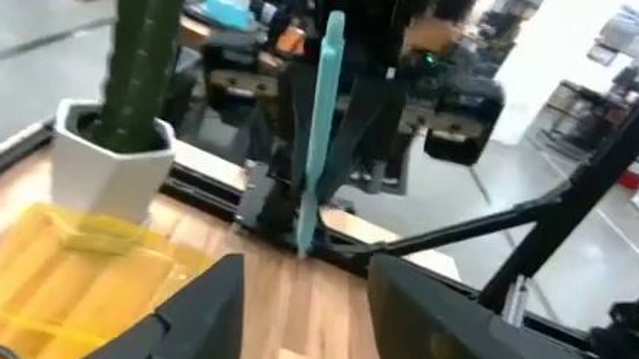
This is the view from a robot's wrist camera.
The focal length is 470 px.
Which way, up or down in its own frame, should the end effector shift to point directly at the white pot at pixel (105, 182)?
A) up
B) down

B

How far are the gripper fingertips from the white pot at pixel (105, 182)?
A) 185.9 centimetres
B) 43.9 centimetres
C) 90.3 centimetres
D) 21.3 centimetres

B

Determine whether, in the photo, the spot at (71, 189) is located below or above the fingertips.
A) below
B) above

B

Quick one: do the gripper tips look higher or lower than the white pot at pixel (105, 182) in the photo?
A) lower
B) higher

A

